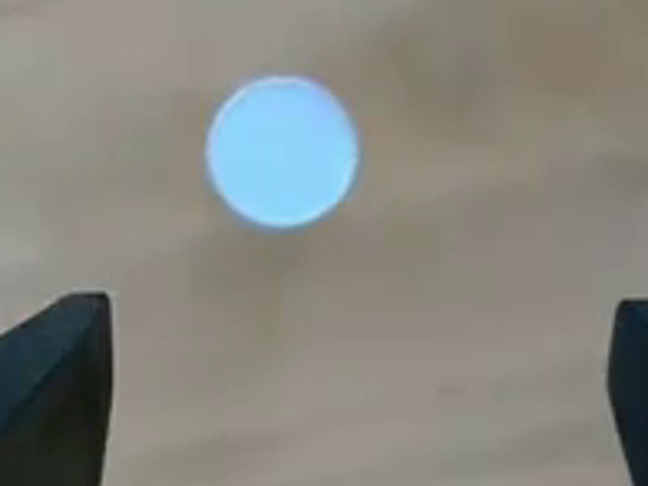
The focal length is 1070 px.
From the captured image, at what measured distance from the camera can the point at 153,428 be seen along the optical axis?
0.789 ft

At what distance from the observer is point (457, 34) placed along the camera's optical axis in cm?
24.2

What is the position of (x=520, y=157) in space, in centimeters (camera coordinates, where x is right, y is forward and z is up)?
(4.5, 24.5, 2.0)

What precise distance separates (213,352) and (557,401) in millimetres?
79

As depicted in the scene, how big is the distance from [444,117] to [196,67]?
0.057m

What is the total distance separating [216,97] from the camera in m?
0.236

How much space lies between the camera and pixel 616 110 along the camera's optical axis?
0.812 feet

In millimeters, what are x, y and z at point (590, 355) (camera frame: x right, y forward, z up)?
(61, 251, -25)

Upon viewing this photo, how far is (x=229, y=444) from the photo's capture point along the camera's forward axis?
24.3cm

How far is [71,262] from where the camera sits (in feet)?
0.772

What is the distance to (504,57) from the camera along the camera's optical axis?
24.4cm

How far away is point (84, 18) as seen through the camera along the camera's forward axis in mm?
231

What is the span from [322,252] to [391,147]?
28 millimetres

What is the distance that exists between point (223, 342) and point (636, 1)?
0.123m

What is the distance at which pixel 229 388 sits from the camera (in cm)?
24.2

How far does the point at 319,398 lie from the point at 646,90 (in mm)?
103

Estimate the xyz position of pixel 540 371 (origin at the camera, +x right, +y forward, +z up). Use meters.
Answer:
(0.049, 0.249, -0.029)

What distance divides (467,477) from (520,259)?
5.1cm
